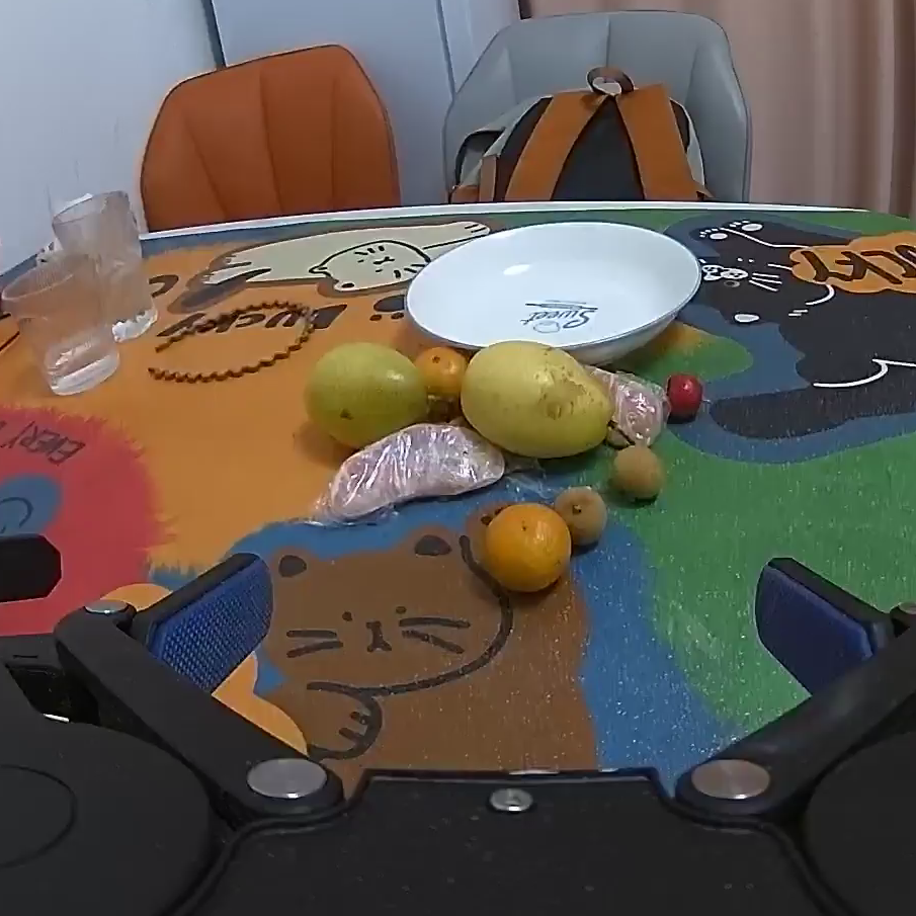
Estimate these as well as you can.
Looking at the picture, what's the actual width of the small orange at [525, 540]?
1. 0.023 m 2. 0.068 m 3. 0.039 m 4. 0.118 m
3
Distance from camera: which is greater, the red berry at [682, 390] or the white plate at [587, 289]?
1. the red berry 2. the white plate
2
